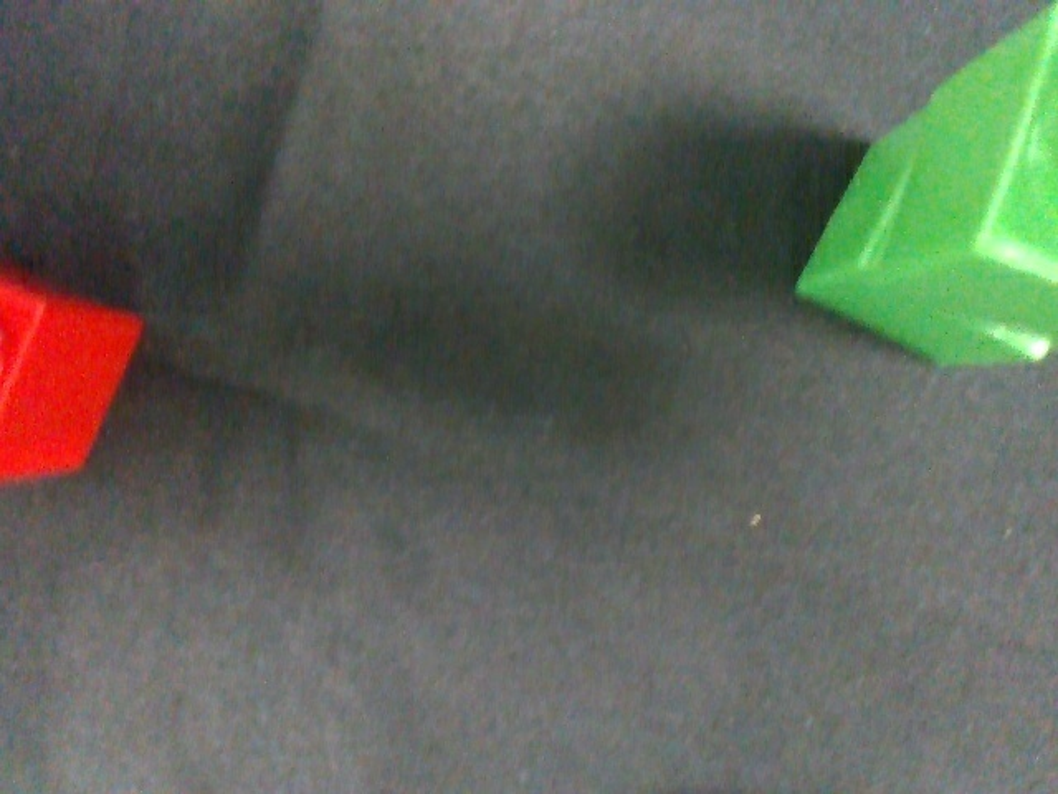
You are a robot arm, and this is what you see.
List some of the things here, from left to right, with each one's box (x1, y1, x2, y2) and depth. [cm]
red plastic block: [0, 261, 142, 481], 16.8 cm
green plastic block: [797, 7, 1058, 366], 12.5 cm

